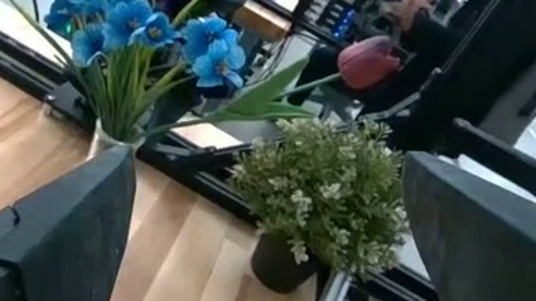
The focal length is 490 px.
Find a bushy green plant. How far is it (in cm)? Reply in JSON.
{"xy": [315, 180], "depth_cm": 49.2}
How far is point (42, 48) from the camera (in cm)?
76.0
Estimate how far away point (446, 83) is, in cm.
53.2
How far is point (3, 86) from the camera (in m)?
0.65
